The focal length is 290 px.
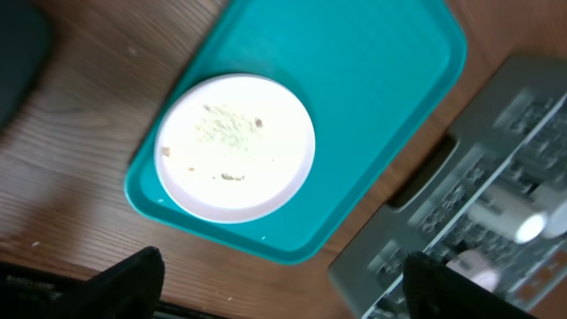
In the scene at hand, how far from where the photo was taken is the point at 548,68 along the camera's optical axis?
39.6cm

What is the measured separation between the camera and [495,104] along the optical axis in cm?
42.7

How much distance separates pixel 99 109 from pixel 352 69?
0.287 metres

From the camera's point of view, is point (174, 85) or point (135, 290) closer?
point (135, 290)

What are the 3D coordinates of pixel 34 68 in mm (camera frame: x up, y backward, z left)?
(81, -256, 222)

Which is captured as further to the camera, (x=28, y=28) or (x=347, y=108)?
(x=347, y=108)

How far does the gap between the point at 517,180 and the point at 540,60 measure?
0.647 feet

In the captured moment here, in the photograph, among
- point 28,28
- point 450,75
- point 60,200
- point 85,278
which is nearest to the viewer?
point 28,28

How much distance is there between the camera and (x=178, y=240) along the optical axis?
384mm

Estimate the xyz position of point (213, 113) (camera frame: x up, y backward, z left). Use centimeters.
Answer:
(5.0, -31.9, 7.7)

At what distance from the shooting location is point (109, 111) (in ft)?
0.959

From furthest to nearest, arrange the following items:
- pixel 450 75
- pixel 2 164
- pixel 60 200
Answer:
pixel 450 75 → pixel 60 200 → pixel 2 164

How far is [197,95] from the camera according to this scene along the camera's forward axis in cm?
30.3

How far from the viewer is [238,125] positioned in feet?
1.100

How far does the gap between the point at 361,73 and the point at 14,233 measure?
438mm

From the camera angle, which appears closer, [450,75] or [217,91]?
[217,91]

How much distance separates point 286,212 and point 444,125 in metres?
0.290

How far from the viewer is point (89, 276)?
0.362 meters

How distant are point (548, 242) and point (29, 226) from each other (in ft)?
2.923

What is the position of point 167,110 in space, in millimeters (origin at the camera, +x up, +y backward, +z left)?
(52, -311, 124)

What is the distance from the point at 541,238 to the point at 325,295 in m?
0.464

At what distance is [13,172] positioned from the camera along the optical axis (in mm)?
286

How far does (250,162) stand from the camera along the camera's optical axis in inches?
14.24
